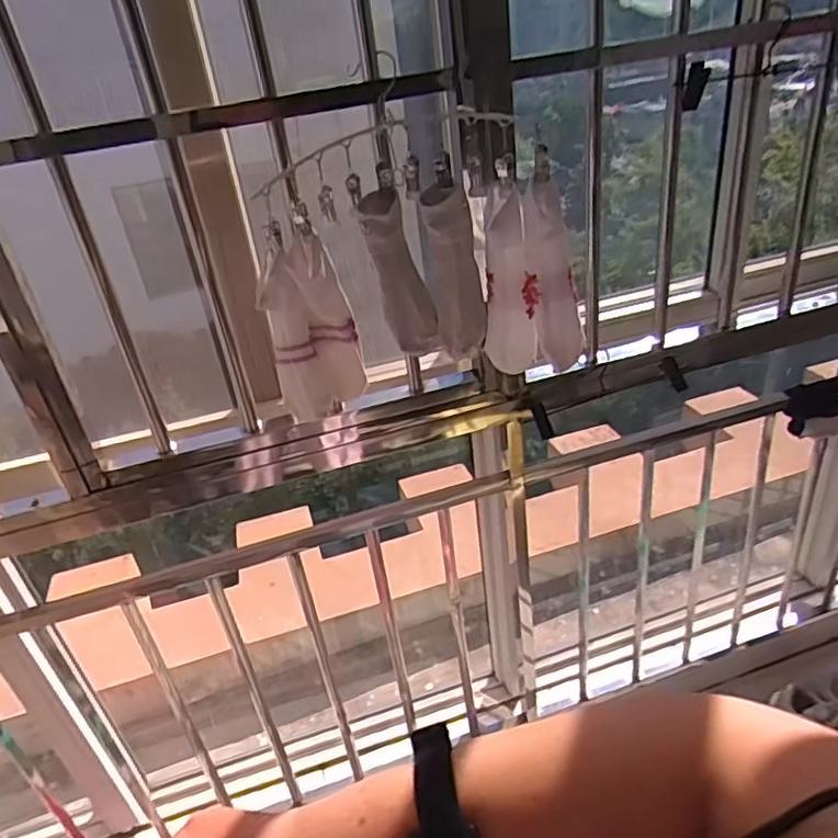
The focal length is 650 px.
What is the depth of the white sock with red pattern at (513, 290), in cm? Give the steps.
Endpoints: (512, 182), (512, 376)
Actual size: about 24.5 cm
Size in the image = 376 - 182 = 194 px
Depth = focal length * actual size / size in the image = 650 * 24.5 / 194 = 82.1 cm
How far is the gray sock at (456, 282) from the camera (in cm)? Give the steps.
Endpoints: (436, 183), (464, 359)
Actual size: about 22.7 cm
Size in the image = sqrt((464 - 436)^2 + (359 - 183)^2) = 178 px
Depth = focal length * actual size / size in the image = 650 * 22.7 / 178 = 82.9 cm
